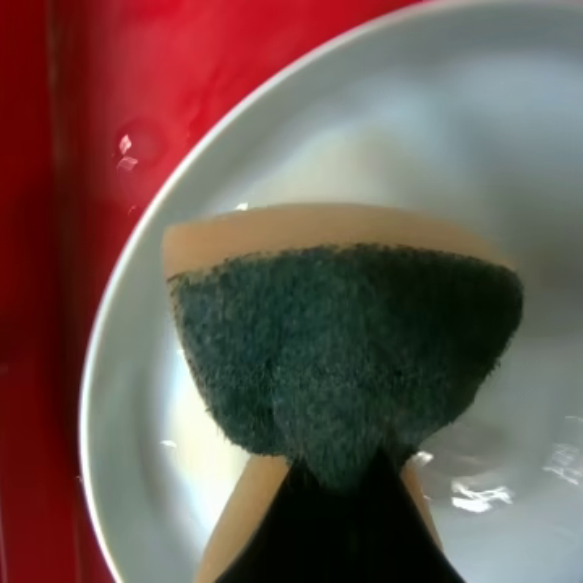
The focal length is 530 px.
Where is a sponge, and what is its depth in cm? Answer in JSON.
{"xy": [347, 310], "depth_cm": 7.6}
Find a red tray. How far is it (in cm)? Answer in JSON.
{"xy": [70, 73], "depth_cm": 10.4}
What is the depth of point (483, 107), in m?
0.120
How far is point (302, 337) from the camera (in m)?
0.077
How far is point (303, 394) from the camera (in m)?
0.079
